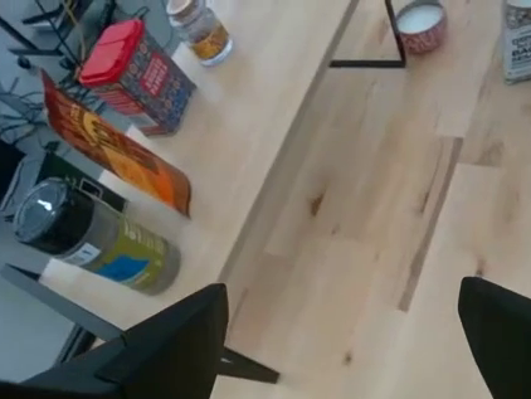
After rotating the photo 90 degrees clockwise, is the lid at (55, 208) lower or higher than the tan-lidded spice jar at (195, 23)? higher
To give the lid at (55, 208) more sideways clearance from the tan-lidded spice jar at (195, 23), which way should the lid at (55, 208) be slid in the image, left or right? left
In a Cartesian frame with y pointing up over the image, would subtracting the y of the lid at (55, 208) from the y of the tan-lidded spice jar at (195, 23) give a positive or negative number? positive
